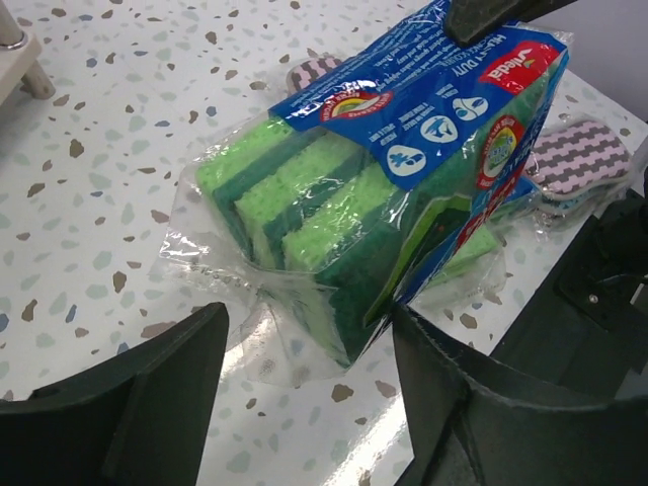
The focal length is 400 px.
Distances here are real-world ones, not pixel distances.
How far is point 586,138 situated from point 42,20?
67.0 centimetres

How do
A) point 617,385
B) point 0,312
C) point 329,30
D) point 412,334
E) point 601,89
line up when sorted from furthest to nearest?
point 601,89 > point 329,30 > point 617,385 > point 0,312 > point 412,334

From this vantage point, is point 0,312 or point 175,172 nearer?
point 0,312

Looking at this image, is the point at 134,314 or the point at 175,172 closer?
the point at 134,314

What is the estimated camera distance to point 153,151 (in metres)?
0.423

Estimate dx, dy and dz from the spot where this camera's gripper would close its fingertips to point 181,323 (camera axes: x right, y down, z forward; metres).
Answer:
(-0.037, -0.001, -0.028)

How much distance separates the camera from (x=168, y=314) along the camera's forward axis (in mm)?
352

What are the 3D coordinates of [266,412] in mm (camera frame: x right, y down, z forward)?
(-54, 140, 330)

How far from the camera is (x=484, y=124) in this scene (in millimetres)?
119

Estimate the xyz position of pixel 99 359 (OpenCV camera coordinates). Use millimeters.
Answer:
(-193, 95, 328)

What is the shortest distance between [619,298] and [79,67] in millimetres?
664

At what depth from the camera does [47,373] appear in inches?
12.49

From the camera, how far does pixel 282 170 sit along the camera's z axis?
0.115 metres

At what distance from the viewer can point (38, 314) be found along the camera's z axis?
33.6cm

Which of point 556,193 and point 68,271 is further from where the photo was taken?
point 556,193

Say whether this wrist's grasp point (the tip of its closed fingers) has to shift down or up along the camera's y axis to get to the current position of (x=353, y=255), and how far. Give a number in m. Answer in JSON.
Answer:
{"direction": "up", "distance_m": 0.022}

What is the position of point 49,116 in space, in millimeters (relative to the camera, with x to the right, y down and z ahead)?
(-305, -140, 422)

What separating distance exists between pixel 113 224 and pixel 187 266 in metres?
0.088

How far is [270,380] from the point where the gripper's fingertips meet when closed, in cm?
21.7

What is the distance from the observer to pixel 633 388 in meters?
0.382

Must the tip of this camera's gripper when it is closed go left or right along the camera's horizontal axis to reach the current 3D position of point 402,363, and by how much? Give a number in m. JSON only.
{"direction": "right", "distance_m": 0.032}

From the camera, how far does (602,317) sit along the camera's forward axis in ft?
1.344

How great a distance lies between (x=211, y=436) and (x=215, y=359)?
0.227 meters

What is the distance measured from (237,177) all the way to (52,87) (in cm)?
45.2

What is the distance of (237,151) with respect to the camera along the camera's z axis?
0.397ft

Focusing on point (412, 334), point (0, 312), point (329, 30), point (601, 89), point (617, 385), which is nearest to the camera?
point (412, 334)

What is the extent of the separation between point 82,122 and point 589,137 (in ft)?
1.883
